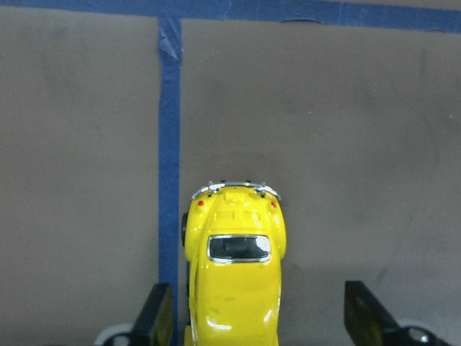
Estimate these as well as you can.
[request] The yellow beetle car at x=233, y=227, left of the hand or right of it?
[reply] left
